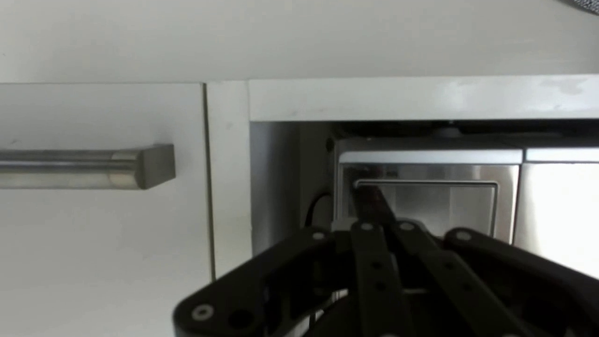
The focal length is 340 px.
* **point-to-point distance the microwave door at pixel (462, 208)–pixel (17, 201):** 21cm.
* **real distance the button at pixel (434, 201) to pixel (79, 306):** 18cm.
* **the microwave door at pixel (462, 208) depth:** 16cm.
